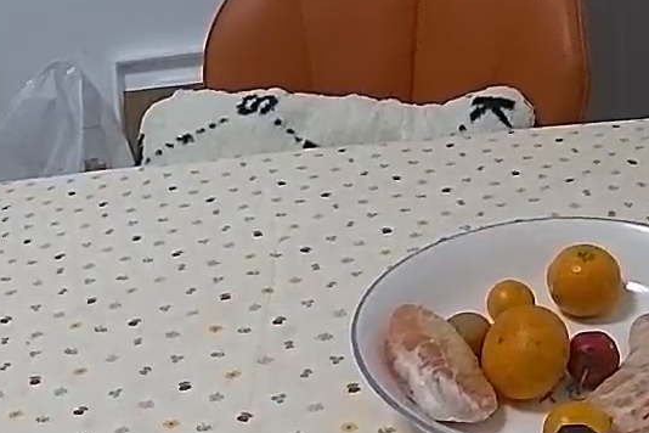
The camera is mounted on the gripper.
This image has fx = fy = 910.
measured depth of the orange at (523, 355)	387 millimeters
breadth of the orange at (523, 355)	39 millimeters
